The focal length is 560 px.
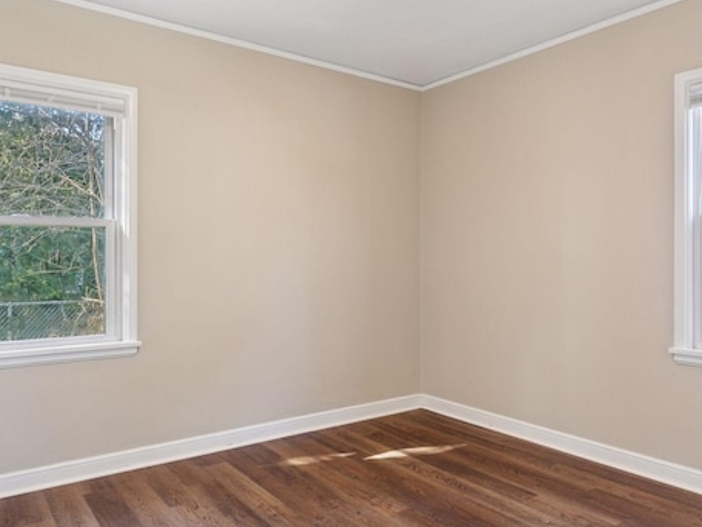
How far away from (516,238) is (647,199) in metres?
0.87

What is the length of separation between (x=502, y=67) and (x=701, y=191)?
1550 mm

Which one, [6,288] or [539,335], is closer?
[6,288]

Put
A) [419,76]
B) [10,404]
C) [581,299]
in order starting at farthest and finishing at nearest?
1. [419,76]
2. [581,299]
3. [10,404]

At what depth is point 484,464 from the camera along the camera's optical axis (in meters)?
3.31

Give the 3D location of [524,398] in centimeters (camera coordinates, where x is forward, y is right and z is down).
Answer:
(380, 115, 90)

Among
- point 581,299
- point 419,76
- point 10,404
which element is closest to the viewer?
point 10,404

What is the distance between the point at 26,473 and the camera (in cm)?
282

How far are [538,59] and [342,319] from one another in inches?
85.5

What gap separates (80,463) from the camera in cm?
298

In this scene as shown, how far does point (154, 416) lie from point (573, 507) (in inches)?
90.5

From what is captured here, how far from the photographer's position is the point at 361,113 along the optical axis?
4.18 meters

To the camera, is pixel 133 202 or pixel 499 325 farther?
pixel 499 325

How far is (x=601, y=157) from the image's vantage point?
3391mm

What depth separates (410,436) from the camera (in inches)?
150

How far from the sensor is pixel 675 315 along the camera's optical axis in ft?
10.0

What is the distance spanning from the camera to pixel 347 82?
13.5 feet

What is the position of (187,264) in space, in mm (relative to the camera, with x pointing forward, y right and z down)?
(3367, -994, 5)

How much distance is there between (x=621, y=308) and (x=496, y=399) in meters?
1.11

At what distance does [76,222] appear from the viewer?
3.03 m

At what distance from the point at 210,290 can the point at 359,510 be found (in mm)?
1575

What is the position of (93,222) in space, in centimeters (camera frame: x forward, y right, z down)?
(308, -144, -23)

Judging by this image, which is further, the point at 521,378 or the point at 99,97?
the point at 521,378
